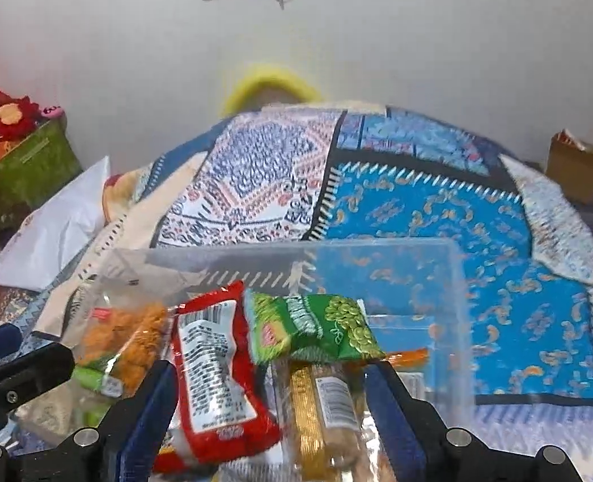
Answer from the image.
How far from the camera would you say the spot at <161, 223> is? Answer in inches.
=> 14.2in
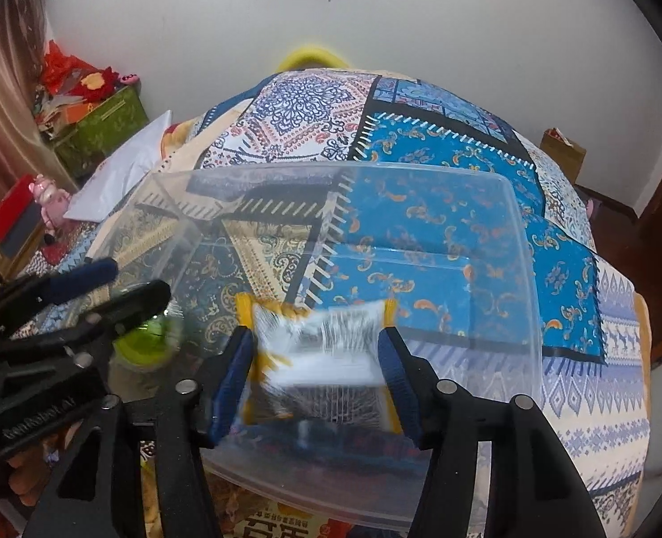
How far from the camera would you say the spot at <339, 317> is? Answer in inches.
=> 4.4in
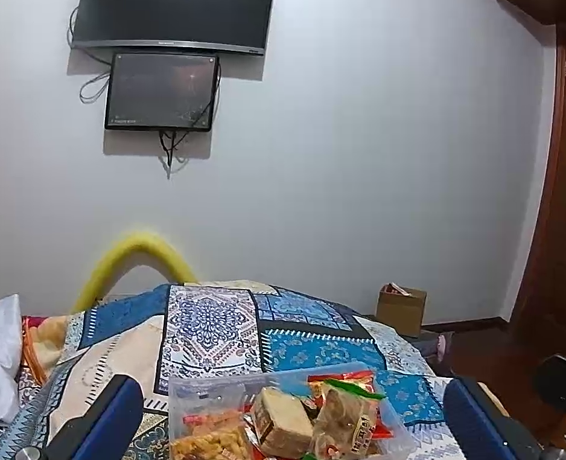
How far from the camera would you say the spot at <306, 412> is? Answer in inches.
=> 15.4in
